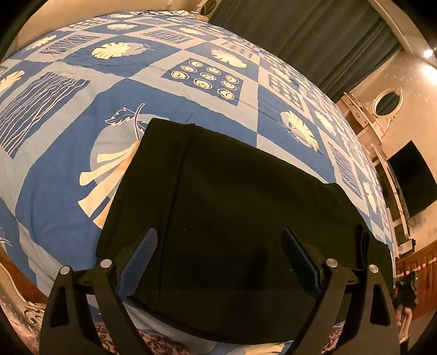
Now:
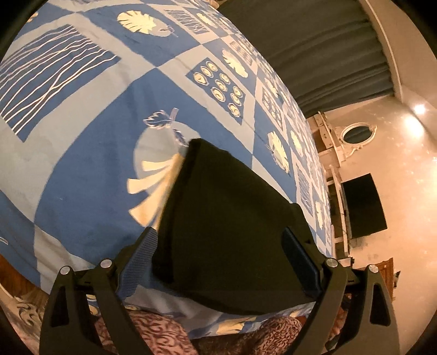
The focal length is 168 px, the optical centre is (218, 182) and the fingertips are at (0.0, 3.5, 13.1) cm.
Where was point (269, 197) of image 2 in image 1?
[285, 176]
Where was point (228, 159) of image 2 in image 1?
[195, 132]
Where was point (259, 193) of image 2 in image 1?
[265, 171]
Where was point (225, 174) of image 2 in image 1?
[196, 148]
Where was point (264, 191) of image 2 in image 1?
[273, 168]
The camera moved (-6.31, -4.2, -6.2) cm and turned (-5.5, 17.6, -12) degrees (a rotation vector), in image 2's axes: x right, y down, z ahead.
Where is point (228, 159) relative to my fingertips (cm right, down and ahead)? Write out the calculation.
Match in image 1: (195, 132)
Lens distortion: small
Without the rotation = (195, 132) rotated by (5.5, -17.6, 12) degrees = (151, 99)
Parallax in x = 151 - 228 = -77 px
Pixels from centre = 151 - 218 = -67 px
Depth = (focal length * move right - pixels from centre * move ahead) / parallax = (168 * (-6.31) - (-67) * (-6.2)) / (-77) = (-1060.08 - 415.4) / (-77) = -1475.48 / (-77) = 19.2 cm
Right of the camera = (x - centre x) * depth / focal length = (228 - 218) * 19.2 / 168 = 1.1 cm
Down from the camera = (y - centre y) * depth / focal length = (159 - 182) * 19.2 / 168 = -2.6 cm
From the fingertips = (right, down, depth) - fingertips = (1.1, -2.6, 19.2) - (0.0, 3.5, 13.1) = (1.1, -6.1, 6.1) cm
If I closed now, would that point be between the fingertips? no
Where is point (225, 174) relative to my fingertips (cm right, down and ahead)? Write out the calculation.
Match in image 1: (196, 148)
Lens distortion: small
Without the rotation = (196, 148) rotated by (5.5, -17.6, 12) degrees = (149, 117)
Parallax in x = 149 - 225 = -76 px
Pixels from centre = 149 - 218 = -69 px
Depth = (focal length * move right - pixels from centre * move ahead) / parallax = (168 * (-6.31) - (-69) * (-6.2)) / (-76) = (-1060.08 - 427.8) / (-76) = -1487.88 / (-76) = 19.6 cm
Right of the camera = (x - centre x) * depth / focal length = (225 - 218) * 19.6 / 168 = 0.8 cm
Down from the camera = (y - centre y) * depth / focal length = (174 - 182) * 19.6 / 168 = -0.9 cm
From the fingertips = (right, down, depth) - fingertips = (0.8, -0.9, 19.6) - (0.0, 3.5, 13.1) = (0.8, -4.4, 6.5) cm
If I closed now, would that point be between the fingertips? no
